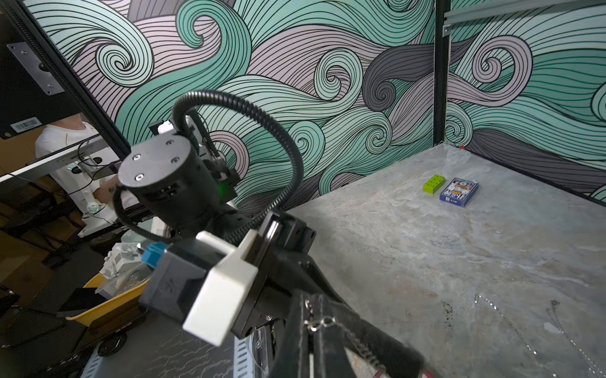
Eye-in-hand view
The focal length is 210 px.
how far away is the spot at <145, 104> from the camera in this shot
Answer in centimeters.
57.3 cm
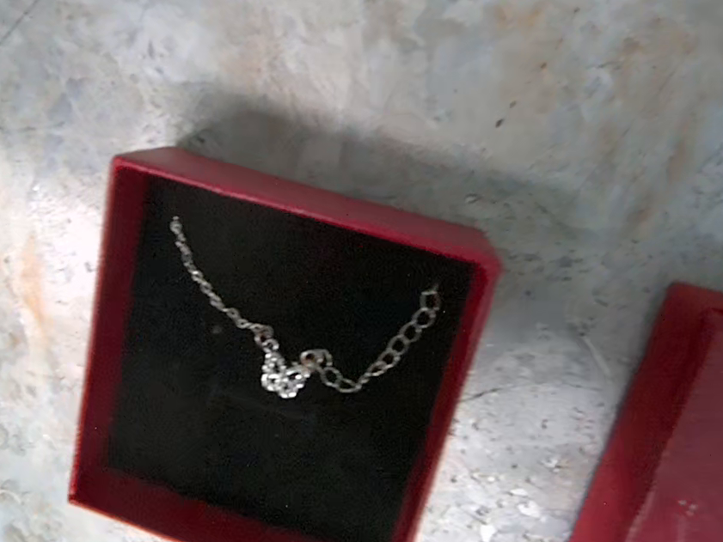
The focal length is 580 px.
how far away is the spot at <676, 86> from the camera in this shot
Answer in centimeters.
13.4 cm
